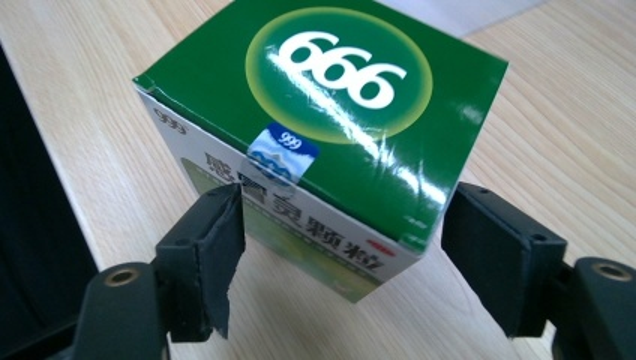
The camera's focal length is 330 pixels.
The surface at (510, 122) is how far from the surface at (342, 323)?
(A) 3 inches (B) 6 inches
B
Straight-line distance, the surface at (327, 251) to the surface at (254, 299)? (in inches) Roughly is fine.
2 inches
How far do you reckon the surface at (192, 299) is from the surface at (548, 200)?
(A) 4 inches (B) 13 inches (C) 7 inches (D) 24 inches
C
